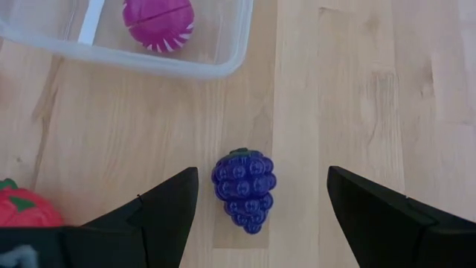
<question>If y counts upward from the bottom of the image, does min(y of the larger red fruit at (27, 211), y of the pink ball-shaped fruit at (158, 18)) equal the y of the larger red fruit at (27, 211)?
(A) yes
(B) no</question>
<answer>A</answer>
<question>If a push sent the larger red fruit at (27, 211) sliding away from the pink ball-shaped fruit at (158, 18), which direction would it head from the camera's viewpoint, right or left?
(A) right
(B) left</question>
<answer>B</answer>
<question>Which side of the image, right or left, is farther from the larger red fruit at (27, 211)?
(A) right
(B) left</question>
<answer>A</answer>
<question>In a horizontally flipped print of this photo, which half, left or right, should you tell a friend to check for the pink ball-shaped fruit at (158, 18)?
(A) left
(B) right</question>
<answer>B</answer>
